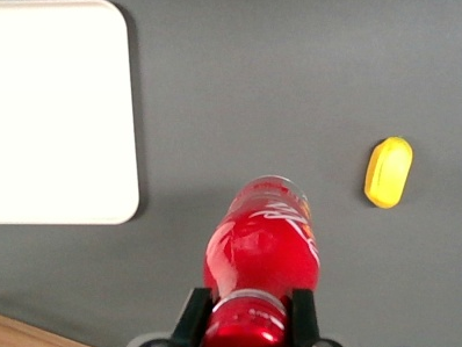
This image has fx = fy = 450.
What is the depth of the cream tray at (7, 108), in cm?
54.4
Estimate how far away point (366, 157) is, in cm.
54.0
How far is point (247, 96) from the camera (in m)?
0.526
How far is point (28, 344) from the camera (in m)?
0.564
